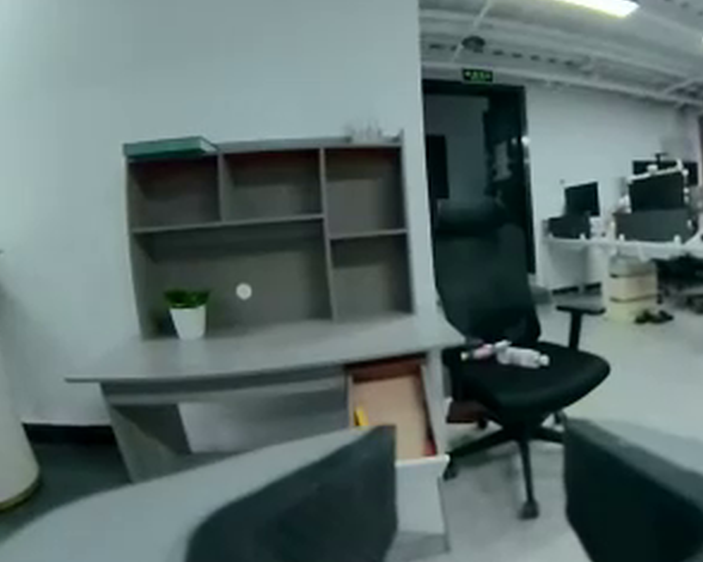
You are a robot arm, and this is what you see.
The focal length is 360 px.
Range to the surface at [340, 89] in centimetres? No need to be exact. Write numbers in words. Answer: one hundred sixteen centimetres
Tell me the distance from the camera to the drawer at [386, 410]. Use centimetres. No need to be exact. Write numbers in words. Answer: eighty-eight centimetres
